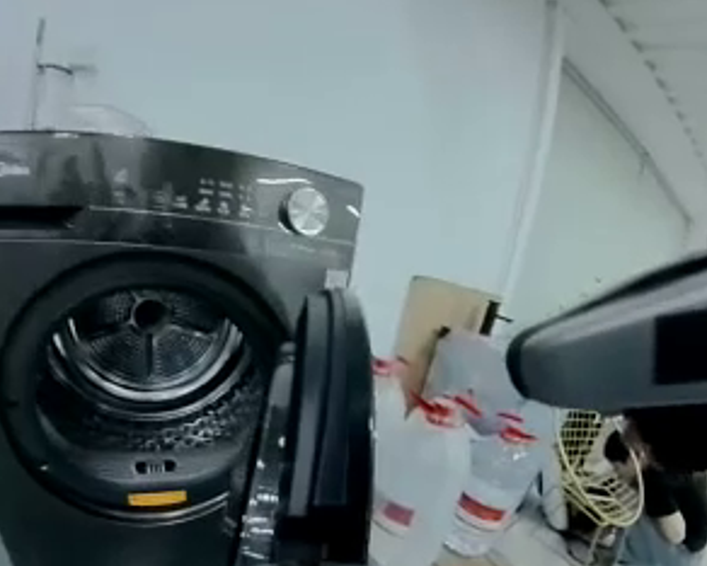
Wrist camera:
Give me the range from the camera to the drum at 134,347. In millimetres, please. 879 mm
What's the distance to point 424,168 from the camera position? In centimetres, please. 159.9 cm
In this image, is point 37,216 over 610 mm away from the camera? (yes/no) no
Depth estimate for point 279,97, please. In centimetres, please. 124.2 cm
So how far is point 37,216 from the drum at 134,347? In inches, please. 24.1 in
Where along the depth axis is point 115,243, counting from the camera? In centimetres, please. 41.3 cm
